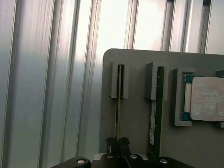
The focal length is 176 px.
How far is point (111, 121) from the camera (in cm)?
18.2
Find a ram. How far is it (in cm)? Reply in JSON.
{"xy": [119, 110], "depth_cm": 17.4}
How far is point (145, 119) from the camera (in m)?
0.182
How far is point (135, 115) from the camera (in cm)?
18.2
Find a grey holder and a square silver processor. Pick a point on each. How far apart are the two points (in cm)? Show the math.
Grey holder: pixel (135, 115), depth: about 18.2 cm
Square silver processor: pixel (208, 98), depth: about 17.0 cm
Difference in the image plane: about 7.2 cm
Depth difference = 18.2 - 17.0 = 1.2 cm
Total distance = sqrt(difference in the image plane^2 + depth difference^2) = sqrt(7.2^2 + 1.2^2) = 7.3 cm
